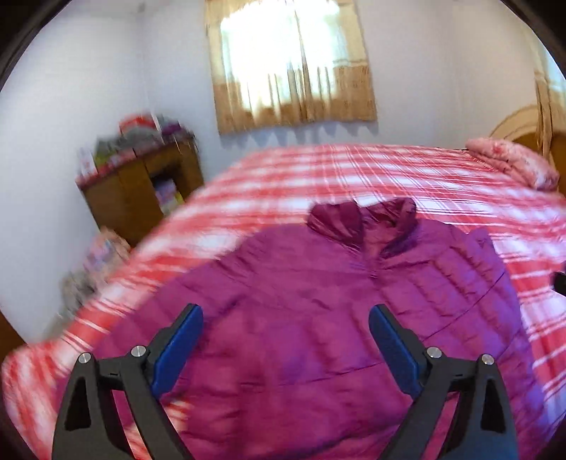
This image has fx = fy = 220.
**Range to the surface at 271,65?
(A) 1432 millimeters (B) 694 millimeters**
(A)

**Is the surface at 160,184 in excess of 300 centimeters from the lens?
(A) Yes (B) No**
(B)

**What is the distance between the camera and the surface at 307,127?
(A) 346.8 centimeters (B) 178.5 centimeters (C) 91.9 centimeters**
(B)

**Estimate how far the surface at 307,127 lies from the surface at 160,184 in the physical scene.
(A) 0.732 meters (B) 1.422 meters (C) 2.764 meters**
(B)

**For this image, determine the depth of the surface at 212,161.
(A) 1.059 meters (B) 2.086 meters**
(B)

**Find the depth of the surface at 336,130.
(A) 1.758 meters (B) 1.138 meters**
(A)

